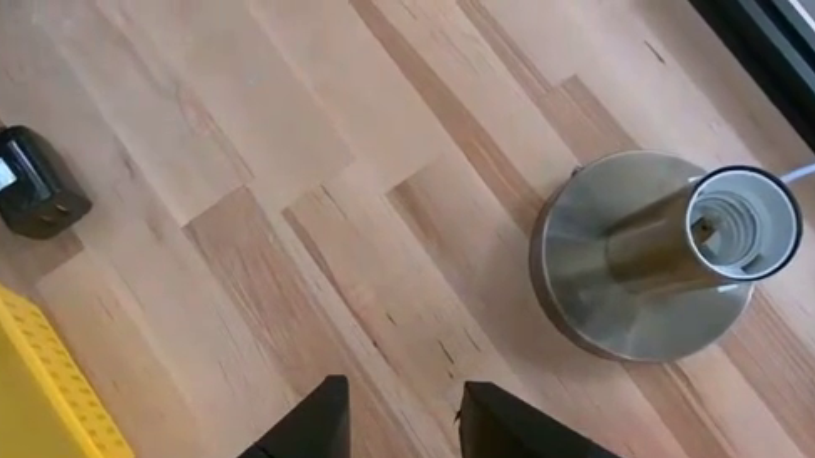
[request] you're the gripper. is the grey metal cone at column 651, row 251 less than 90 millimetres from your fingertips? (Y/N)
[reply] N.
